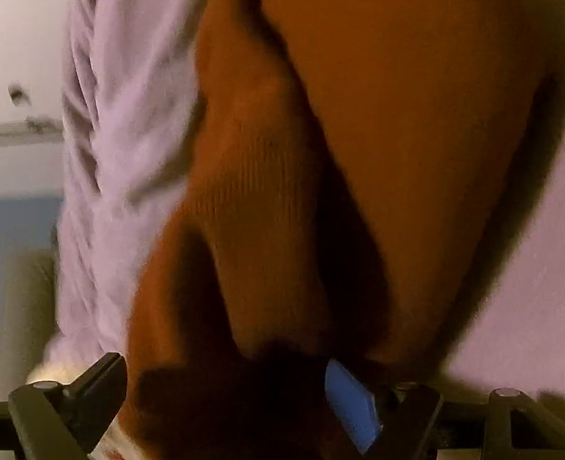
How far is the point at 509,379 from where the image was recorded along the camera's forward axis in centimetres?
11.4

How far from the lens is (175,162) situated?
38.8cm

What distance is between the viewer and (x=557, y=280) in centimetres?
10.0

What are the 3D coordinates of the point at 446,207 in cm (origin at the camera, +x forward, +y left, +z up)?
(10.9, -4.0, 0.6)

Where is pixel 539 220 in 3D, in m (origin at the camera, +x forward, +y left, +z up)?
(0.106, -0.066, 0.003)

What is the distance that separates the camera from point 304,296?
0.459 feet

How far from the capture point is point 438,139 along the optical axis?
0.103m

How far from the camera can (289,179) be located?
0.136 m

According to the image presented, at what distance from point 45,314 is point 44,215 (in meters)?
0.861

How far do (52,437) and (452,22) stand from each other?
11.4 centimetres

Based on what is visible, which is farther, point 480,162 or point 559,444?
point 480,162

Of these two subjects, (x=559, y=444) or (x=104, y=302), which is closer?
(x=559, y=444)

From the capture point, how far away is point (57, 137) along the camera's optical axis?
214.6 centimetres

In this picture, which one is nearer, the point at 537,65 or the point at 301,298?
the point at 537,65

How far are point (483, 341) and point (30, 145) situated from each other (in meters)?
2.446

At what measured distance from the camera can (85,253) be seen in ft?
2.461

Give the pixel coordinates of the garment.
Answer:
[393,113]

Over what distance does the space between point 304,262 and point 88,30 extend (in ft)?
1.455
